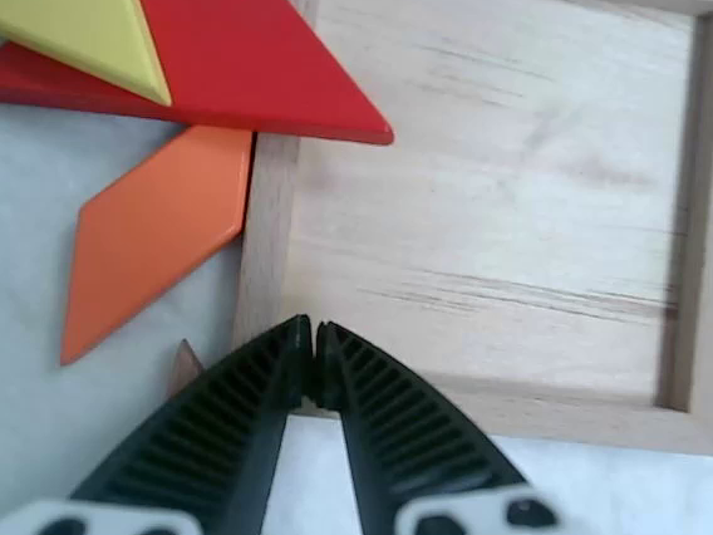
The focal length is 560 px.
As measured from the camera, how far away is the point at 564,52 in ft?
0.48

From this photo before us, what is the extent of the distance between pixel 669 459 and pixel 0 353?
16.2 cm

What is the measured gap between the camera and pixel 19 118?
134 mm

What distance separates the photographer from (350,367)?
11.1cm

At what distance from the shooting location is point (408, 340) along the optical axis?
0.14m

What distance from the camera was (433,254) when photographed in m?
0.14

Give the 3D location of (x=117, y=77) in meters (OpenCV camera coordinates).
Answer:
(-0.049, -0.039, 0.117)

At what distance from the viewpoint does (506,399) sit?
138 millimetres

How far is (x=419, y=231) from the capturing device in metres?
0.14

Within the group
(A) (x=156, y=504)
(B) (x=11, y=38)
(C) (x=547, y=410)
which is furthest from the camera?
(C) (x=547, y=410)

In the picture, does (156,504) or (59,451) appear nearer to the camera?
(156,504)

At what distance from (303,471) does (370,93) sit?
0.09 m

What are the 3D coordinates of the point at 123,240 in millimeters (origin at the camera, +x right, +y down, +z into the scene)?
(-52, -6, 126)

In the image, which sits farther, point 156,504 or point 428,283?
point 428,283

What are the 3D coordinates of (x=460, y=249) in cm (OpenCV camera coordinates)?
(2.6, -0.5, 14.3)

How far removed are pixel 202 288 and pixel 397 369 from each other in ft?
0.17

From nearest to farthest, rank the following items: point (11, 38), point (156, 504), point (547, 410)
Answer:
point (156, 504), point (11, 38), point (547, 410)

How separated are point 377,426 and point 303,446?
0.04 m

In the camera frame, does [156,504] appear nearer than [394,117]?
Yes

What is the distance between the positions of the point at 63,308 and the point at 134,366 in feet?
0.07

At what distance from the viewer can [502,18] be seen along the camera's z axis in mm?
146

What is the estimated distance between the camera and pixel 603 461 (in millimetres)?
141
